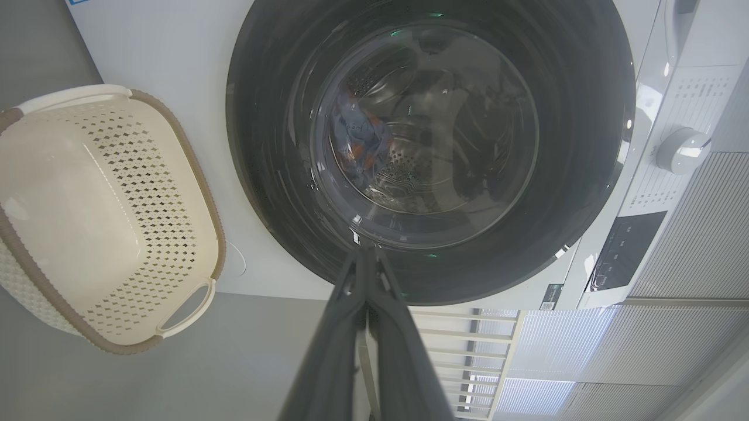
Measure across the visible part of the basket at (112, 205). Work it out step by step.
Physical size: about 29.1 cm
Endpoints: (112, 85), (112, 352)
Size in the image = 352 - 85 = 267 px
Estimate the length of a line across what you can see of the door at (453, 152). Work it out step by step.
Physical size: about 44.2 cm
Endpoints: (232, 152), (618, 152)
Size in the image = 618 - 232 = 386 px
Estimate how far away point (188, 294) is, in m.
0.42
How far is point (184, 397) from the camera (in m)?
0.52
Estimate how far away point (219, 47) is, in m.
0.33
